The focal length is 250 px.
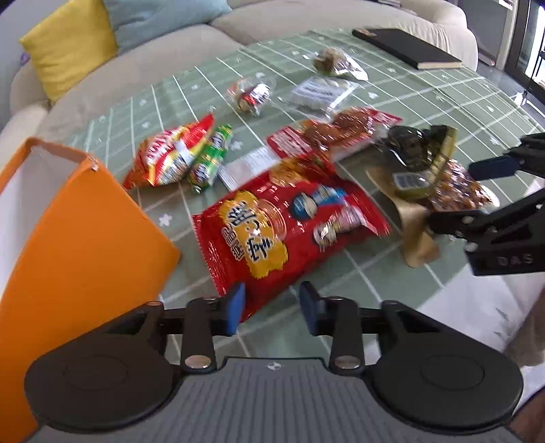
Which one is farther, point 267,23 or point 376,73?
point 267,23

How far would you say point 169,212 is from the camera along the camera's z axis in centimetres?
22.3

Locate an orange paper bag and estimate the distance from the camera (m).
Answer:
(79,232), 0.103 m

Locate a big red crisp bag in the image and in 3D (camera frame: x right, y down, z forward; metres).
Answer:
(289, 229), at (0.009, 0.001, 0.159)

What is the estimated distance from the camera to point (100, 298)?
12.5cm

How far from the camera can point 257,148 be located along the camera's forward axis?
0.821 feet

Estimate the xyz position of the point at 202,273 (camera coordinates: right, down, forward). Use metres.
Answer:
(-0.054, 0.035, 0.185)

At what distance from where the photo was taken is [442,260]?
16.3 centimetres

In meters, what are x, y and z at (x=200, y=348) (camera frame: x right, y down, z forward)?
(-0.022, 0.035, 0.066)

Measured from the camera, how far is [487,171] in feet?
0.523

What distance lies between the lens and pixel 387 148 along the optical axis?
20.0 centimetres

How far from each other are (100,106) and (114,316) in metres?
0.511

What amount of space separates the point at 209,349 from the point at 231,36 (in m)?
0.739

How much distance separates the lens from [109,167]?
0.929 ft

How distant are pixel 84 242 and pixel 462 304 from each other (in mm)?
246

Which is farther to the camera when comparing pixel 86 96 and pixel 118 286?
pixel 86 96

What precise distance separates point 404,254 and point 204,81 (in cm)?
39.0

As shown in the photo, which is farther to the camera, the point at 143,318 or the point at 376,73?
the point at 376,73

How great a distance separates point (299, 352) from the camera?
14.8 cm
